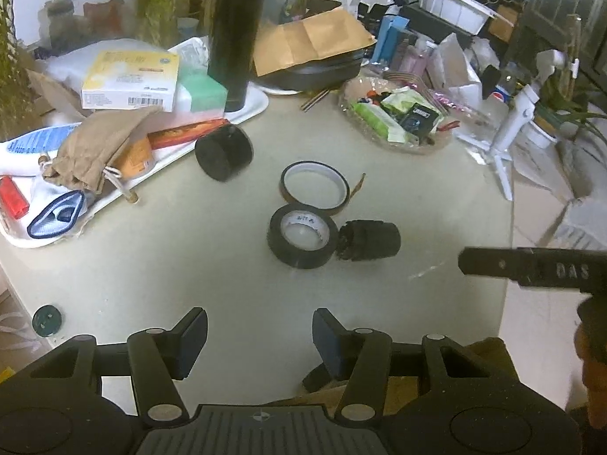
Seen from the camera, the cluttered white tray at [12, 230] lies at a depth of 26.5 cm.
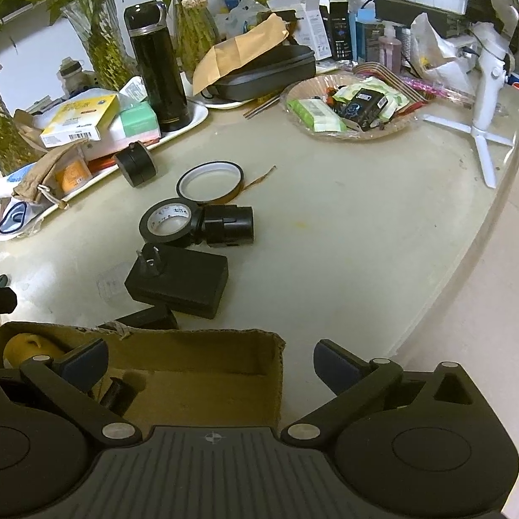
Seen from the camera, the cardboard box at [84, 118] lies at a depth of 43.3 cm.
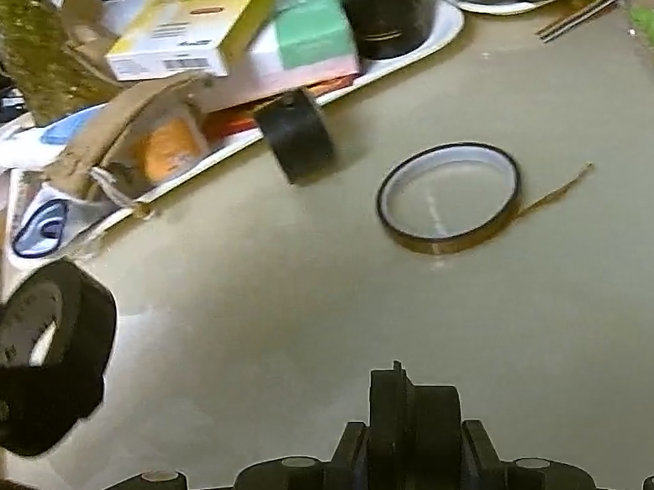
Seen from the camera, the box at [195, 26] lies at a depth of 43.1 cm.
